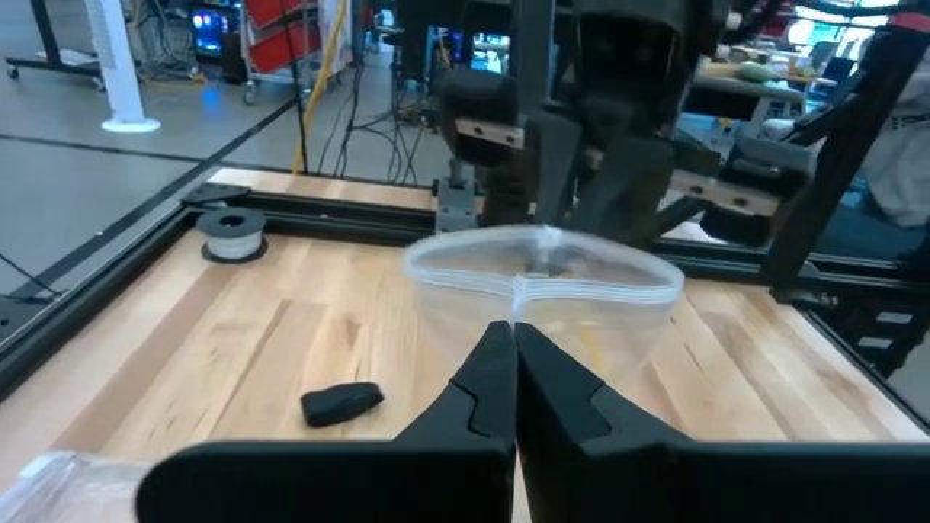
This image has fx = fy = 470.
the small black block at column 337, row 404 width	25 millimetres.
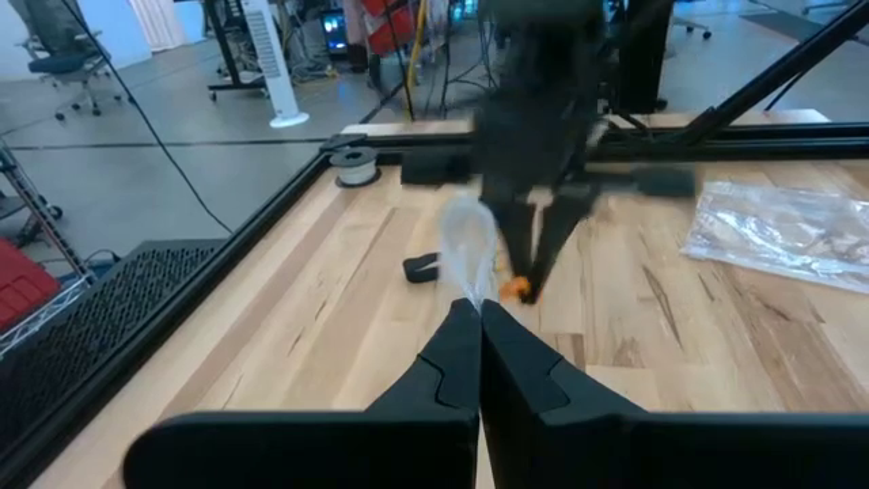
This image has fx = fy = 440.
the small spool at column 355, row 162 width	54 millimetres.
